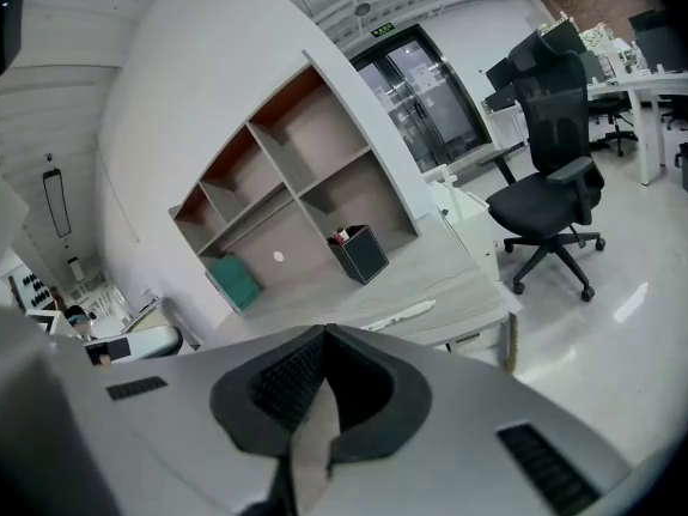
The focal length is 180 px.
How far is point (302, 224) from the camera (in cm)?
68.7
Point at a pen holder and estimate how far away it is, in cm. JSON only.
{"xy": [359, 255], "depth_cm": 40.4}
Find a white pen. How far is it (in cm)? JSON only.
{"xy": [403, 315], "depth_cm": 26.9}
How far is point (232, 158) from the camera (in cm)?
60.8
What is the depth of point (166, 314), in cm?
159.2
